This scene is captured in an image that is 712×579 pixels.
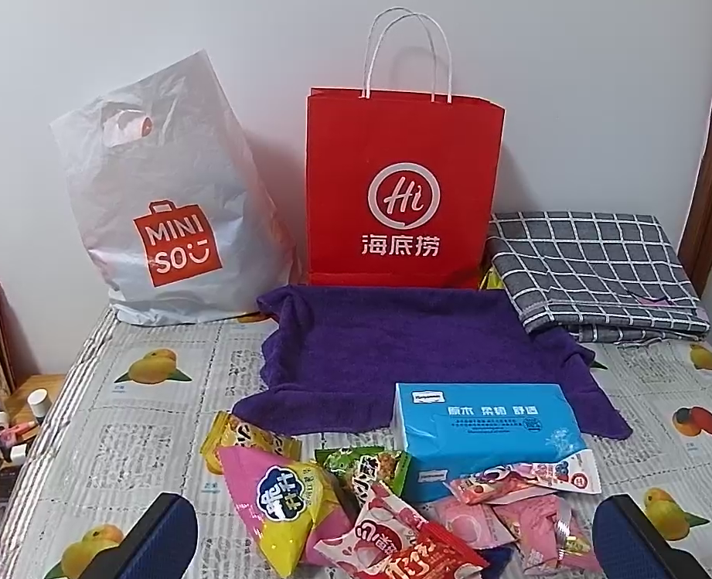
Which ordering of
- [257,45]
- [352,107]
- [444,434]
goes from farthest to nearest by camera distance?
[257,45]
[352,107]
[444,434]

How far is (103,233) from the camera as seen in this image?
51.6 cm

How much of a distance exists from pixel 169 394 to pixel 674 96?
0.874 m

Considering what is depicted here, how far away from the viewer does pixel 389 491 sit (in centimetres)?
32.4

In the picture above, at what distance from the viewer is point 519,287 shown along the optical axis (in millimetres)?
579

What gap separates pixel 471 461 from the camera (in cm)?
34.0

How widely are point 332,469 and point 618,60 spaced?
71.5 cm

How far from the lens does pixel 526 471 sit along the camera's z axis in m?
0.330

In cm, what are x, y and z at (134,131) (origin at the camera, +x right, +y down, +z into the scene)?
(-22.6, -16.7, 43.0)

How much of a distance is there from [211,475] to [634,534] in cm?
36.8

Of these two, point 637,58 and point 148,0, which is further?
point 637,58

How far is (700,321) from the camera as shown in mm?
577

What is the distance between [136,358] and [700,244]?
3.080ft

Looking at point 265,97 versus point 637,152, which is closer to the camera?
point 265,97

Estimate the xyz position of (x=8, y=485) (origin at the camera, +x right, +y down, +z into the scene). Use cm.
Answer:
(-52.5, 26.0, 51.8)

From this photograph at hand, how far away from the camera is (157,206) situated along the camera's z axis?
501mm

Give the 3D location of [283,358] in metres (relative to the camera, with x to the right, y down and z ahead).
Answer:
(-0.074, 0.069, 0.477)

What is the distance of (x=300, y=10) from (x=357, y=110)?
20.5cm

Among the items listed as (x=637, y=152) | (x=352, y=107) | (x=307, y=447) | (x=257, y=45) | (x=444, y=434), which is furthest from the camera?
(x=637, y=152)

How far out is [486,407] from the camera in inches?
14.81

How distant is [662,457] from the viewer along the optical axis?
0.392 meters

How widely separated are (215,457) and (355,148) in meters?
0.357
